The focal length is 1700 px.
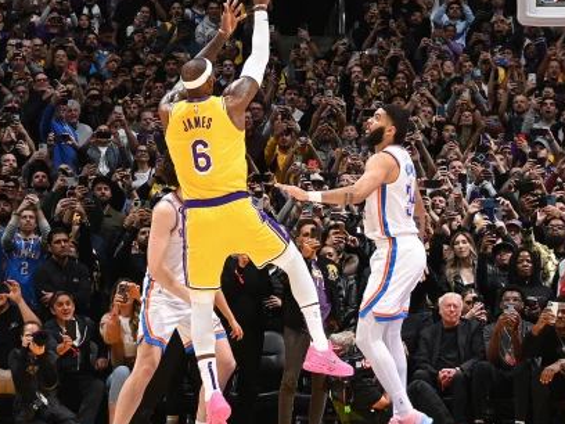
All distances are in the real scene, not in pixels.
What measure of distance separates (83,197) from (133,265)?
110cm

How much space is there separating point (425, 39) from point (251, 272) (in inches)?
286

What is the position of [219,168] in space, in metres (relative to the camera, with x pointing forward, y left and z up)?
(10.73, 0.40, 0.28)

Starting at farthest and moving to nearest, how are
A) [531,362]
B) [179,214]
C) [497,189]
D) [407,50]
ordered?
[407,50] → [497,189] → [531,362] → [179,214]

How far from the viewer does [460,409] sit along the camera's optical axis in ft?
46.0

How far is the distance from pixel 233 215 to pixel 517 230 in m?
5.11

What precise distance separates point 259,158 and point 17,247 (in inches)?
136

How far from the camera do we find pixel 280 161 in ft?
57.8

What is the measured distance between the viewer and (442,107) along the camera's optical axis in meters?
19.2

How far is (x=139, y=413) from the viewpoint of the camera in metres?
13.5

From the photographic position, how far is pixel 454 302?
14231 mm

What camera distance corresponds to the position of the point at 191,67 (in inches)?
423

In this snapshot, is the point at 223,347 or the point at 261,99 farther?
the point at 261,99

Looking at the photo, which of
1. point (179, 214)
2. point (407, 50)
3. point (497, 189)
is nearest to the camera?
point (179, 214)

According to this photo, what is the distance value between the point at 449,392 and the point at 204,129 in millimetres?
4461

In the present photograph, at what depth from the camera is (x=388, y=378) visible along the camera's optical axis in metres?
11.5

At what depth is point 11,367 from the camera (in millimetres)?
13974

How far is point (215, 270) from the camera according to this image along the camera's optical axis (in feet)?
35.3

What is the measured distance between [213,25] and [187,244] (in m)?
10.6

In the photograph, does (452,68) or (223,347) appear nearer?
(223,347)

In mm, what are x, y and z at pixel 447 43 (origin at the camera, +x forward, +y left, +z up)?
(20808, -2031, 2065)

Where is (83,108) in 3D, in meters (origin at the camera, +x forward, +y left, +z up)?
(18.94, 2.22, 1.15)

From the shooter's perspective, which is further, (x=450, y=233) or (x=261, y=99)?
(x=261, y=99)
